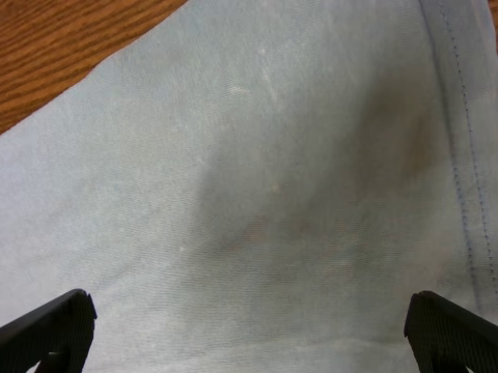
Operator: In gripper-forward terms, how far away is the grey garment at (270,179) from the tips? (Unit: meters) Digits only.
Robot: 0.06
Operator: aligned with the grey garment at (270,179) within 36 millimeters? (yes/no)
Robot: yes
